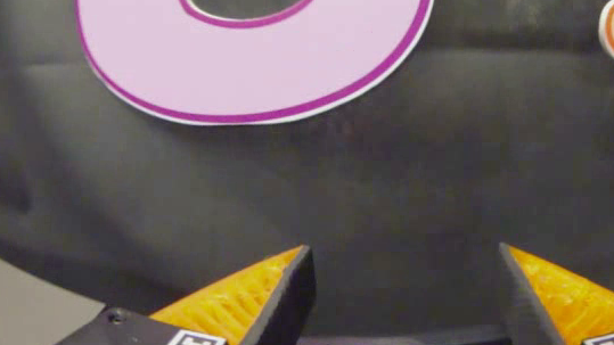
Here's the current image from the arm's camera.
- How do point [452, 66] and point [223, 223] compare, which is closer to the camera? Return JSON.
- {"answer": "point [452, 66]"}
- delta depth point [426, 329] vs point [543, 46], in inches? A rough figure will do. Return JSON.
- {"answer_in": 5}
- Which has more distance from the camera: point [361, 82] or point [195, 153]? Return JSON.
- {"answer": "point [195, 153]"}
